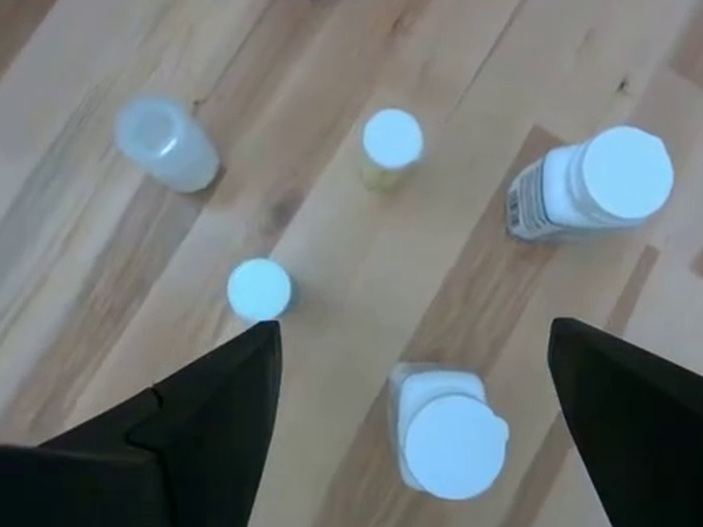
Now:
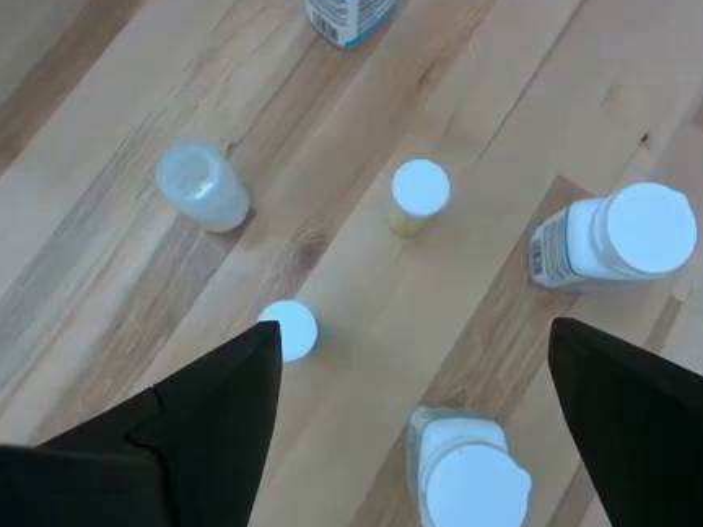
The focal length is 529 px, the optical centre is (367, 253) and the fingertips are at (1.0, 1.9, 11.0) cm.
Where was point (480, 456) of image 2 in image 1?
[458, 407]
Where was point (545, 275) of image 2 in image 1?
[522, 226]
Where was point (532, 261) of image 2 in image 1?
[510, 213]
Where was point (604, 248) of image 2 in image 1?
[581, 196]
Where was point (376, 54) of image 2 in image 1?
[345, 1]
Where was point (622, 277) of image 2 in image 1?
[599, 225]
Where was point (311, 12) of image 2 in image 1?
out of view
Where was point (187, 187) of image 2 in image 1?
[152, 147]
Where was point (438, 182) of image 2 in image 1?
[411, 134]
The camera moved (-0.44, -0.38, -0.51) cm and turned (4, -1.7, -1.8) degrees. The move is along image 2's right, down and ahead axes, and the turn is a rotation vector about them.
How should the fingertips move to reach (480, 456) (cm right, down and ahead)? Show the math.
In image 1: (458, 407)
Lens distortion: small
With the camera's turn undone = (458, 407) rotated by (-4, 1.7, 1.8) degrees = (471, 452)
Disparity in x = 471 - 480 = -9 px, too small to triangulate
Depth ≈ 19.8 cm
Right of the camera = (x - centre x) * depth / focal length = (480 - 367) * 19.8 / 529 = 4.2 cm
Down from the camera = (y - centre y) * depth / focal length = (456 - 253) * 19.8 / 529 = 7.6 cm
From the fingertips = (right, down, depth) - fingertips = (4.2, 7.6, 19.8) - (1.0, 1.9, 11.0) = (3.2, 5.7, 8.8) cm
Between the fingers? no
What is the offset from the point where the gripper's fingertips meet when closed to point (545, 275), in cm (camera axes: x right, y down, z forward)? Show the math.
In image 1: (522, 226)
Lens distortion: small
With the camera's turn undone = (522, 226) rotated by (-4, 1.7, 1.8) degrees = (539, 268)
Disparity in y = 268 - 275 = -7 px, too small to triangulate
Depth ≈ 27.8 cm
Right of the camera = (x - centre x) * depth / focal length = (545 - 367) * 27.8 / 529 = 9.4 cm
Down from the camera = (y - centre y) * depth / focal length = (275 - 253) * 27.8 / 529 = 1.2 cm
From the fingertips = (right, down, depth) - fingertips = (9.4, 1.2, 27.8) - (1.0, 1.9, 11.0) = (8.4, -0.7, 16.8) cm
Between the fingers? no
